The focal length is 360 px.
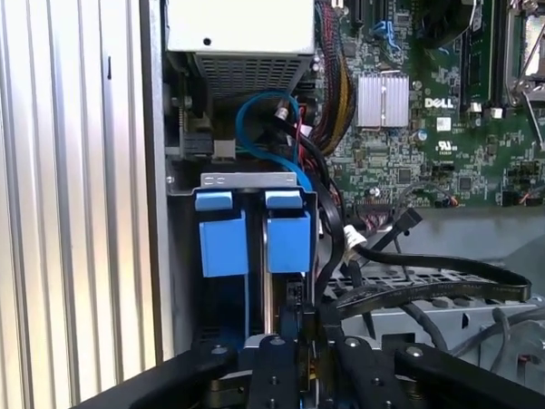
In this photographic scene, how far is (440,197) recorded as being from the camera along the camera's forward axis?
0.316 m

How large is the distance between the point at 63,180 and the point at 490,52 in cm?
36.5

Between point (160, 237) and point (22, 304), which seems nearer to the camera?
point (160, 237)

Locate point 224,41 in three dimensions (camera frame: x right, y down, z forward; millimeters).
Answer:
(-20, -68, 149)

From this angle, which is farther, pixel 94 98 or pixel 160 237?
pixel 94 98

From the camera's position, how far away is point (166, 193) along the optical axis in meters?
0.151

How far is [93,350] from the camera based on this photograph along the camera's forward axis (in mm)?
321

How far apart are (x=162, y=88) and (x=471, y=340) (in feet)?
0.781

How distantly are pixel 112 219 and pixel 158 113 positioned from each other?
0.651ft

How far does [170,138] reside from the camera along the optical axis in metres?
0.164

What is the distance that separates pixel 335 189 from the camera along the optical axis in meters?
0.303

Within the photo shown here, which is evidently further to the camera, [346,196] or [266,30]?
[346,196]

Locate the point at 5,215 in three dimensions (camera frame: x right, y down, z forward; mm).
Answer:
(-227, 9, 305)

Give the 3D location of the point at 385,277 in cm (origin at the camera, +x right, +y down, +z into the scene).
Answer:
(9.8, 6.4, 30.7)

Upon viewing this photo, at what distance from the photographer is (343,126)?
0.773ft

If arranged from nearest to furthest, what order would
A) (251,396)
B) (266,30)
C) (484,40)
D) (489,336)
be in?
(251,396)
(266,30)
(489,336)
(484,40)

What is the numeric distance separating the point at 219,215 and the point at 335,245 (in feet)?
0.243

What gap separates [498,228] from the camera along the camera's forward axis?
1.106 feet

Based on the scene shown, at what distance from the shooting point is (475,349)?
0.765ft

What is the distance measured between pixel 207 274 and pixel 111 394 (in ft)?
0.268

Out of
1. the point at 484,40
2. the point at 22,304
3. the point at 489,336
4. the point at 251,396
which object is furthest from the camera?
the point at 22,304

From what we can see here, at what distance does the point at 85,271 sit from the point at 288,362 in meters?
0.276

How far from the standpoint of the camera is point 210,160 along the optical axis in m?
0.212
